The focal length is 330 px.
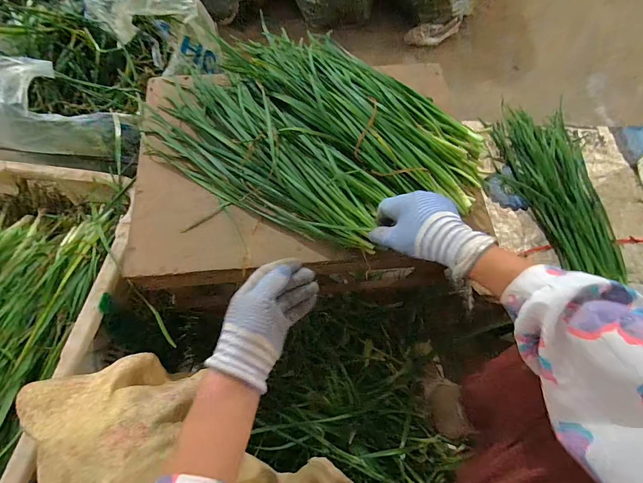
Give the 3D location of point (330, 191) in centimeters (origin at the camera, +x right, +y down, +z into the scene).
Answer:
(1.3, -7.5, 48.4)

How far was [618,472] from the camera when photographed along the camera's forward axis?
9.36 inches

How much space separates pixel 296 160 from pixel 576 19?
1.52 metres

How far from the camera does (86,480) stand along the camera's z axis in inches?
11.66

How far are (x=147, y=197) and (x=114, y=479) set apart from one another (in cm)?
38.6

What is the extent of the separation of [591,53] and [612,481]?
5.337ft

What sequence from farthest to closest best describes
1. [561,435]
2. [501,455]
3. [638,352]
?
[501,455] → [561,435] → [638,352]

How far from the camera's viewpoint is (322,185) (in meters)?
0.49

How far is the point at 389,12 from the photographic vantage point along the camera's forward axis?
4.234ft

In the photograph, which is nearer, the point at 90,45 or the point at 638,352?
the point at 638,352

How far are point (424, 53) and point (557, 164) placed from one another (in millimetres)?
836

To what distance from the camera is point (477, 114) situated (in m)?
1.20

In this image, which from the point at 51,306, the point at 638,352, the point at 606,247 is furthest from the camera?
the point at 606,247

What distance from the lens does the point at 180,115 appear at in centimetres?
59.7

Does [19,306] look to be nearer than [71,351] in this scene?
No

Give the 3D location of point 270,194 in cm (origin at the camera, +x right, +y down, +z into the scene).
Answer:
(-8.1, -7.5, 51.9)

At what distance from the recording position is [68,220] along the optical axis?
2.087 ft

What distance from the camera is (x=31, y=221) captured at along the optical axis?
2.115 feet

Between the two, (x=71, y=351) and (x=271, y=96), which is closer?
(x=71, y=351)

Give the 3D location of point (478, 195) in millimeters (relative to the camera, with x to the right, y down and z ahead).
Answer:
(259, -75, 540)

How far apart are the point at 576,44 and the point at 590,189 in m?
1.04

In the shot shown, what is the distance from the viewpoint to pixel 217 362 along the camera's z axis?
309mm

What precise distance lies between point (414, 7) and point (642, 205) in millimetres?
1059
